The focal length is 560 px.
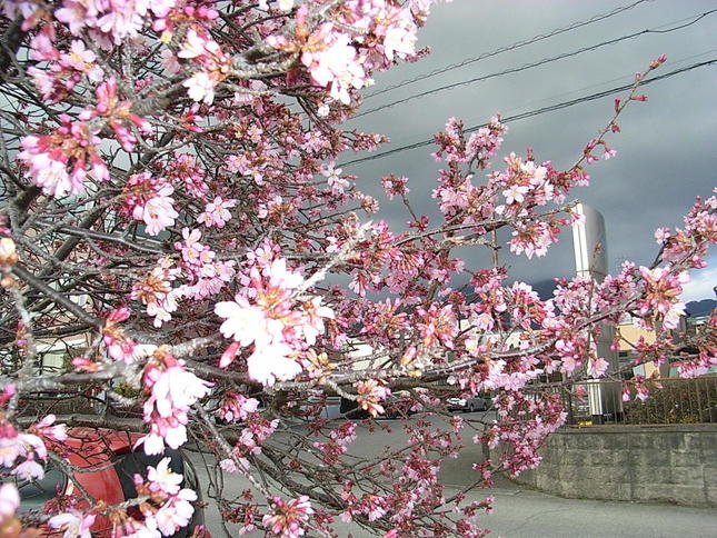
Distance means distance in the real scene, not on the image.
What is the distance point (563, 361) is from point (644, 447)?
6.52 meters

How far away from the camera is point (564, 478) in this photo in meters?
8.82

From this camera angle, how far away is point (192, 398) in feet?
4.87

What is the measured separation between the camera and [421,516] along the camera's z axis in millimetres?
3688

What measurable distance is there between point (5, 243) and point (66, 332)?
215 centimetres

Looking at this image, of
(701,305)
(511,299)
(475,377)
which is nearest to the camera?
(475,377)

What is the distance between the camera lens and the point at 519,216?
3193mm

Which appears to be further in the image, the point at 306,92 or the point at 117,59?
the point at 117,59

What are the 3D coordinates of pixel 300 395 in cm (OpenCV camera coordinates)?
(-33, 72, 320)

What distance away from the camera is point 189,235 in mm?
2627

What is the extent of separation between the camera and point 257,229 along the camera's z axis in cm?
384

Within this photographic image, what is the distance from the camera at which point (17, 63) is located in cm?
188

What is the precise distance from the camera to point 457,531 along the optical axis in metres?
3.79

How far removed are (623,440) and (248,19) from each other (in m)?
8.02

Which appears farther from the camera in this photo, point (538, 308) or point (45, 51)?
point (538, 308)

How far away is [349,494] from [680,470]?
22.0 feet

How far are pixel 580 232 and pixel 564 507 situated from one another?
4954 millimetres

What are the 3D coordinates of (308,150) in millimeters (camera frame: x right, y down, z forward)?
(-400, -946, 4488)

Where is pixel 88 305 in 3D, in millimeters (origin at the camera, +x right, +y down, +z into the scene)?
(-2303, 308, 4789)

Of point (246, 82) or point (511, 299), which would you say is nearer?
point (246, 82)

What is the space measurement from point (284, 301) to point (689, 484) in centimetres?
863

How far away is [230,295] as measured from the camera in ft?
11.5

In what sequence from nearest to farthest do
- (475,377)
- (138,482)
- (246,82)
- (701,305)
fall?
(138,482)
(246,82)
(475,377)
(701,305)
